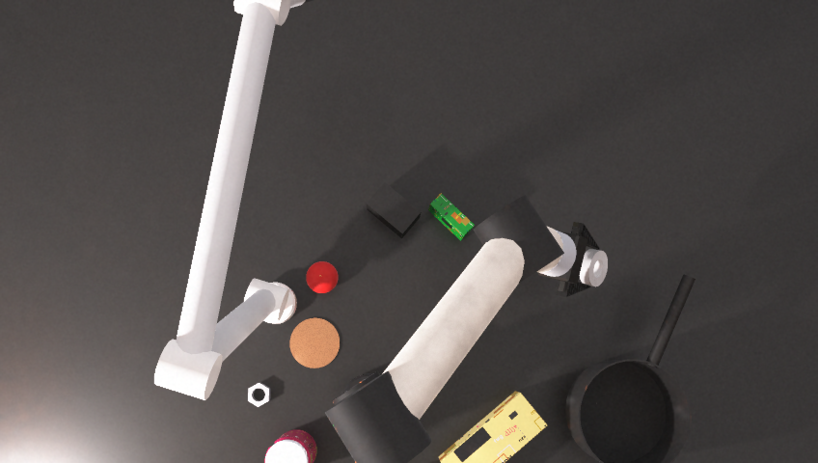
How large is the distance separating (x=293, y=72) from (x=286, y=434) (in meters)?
0.70

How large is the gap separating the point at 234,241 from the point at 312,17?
0.48 m

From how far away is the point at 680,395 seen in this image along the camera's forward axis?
1.41m

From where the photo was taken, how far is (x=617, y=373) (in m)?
1.50

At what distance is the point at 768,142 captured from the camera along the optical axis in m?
1.58

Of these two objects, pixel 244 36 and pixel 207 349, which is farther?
pixel 244 36

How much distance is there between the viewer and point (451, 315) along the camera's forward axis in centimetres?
106.8

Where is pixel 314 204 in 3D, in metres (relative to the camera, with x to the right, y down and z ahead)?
(-0.183, -0.054, 1.536)

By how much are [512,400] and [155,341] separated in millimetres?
677

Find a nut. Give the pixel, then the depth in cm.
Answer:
[254,399], 146.2 cm

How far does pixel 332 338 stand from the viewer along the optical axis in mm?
1495

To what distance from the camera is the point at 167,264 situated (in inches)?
59.50

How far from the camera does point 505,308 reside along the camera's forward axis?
151.6 centimetres

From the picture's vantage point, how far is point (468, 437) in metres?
1.42

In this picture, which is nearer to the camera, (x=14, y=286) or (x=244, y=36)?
(x=244, y=36)

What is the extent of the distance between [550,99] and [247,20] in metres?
0.72

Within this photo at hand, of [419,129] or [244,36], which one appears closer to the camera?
[244,36]

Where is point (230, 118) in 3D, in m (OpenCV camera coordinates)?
(-0.233, -0.148, 1.026)
